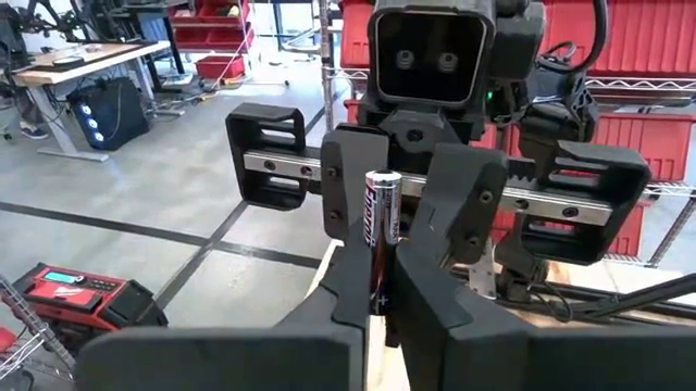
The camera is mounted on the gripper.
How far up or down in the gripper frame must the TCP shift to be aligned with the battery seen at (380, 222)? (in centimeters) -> Jog 1.3 centimeters up.
